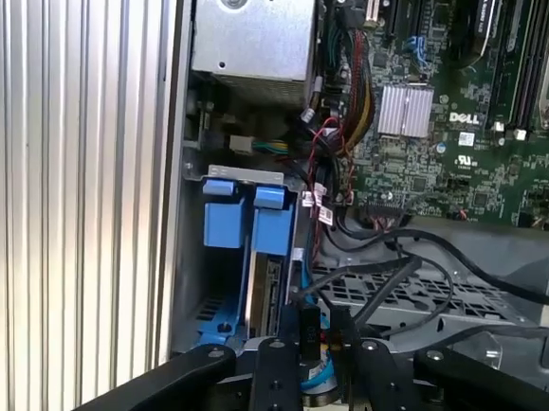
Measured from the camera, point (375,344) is 0.11 m away.
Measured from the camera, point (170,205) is 0.21 m away.
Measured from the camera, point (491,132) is 0.33 m away.
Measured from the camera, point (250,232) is 0.24 m away.
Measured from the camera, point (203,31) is 0.20 m away.
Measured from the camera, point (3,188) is 0.39 m away.
